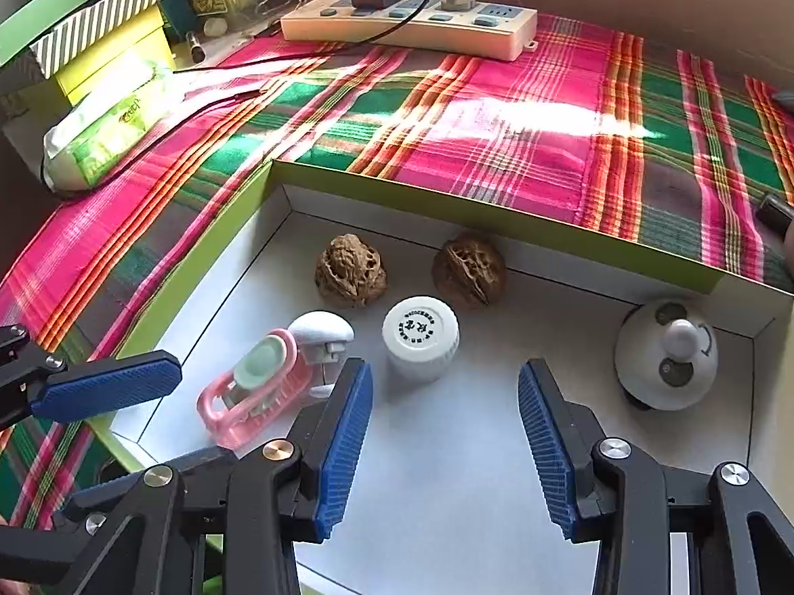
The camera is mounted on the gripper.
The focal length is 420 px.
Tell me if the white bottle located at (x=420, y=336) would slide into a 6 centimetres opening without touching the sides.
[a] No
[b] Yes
b
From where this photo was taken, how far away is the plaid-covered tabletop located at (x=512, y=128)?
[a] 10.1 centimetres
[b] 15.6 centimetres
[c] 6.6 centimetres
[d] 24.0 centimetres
d
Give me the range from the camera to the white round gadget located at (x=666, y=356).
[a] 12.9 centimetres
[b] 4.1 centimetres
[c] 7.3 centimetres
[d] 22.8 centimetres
a
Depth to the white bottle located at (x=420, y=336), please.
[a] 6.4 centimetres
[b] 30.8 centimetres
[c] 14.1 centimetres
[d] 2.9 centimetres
c
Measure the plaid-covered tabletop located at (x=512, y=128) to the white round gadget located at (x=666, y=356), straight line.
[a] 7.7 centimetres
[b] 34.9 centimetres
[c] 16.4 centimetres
c
